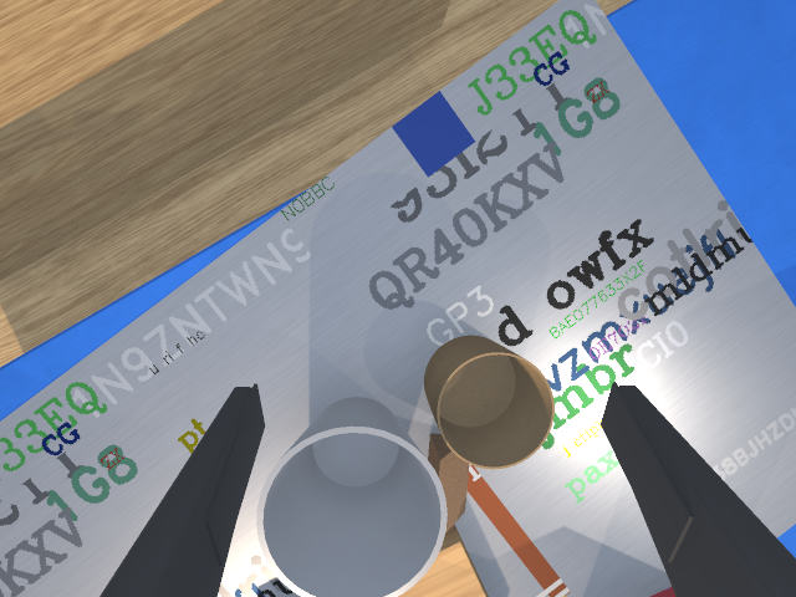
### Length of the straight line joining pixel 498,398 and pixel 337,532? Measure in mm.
126

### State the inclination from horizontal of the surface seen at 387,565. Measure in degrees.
82

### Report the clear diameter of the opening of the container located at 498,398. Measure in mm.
60

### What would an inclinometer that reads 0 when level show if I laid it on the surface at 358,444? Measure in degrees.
0

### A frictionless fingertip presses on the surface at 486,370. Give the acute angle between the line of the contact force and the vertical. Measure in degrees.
0

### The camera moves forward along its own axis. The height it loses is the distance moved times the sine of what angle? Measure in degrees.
84

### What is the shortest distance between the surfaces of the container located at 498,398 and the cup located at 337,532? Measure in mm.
13

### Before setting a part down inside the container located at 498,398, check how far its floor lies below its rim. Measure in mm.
60

